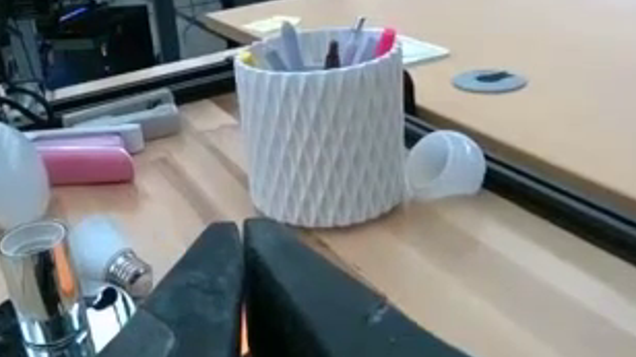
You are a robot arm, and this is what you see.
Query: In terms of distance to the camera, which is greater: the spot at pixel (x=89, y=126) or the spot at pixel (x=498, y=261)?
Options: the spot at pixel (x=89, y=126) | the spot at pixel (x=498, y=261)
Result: the spot at pixel (x=89, y=126)
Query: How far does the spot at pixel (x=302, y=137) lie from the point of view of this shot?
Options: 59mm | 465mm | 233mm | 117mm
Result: 465mm
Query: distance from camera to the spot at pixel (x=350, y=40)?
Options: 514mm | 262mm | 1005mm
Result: 514mm
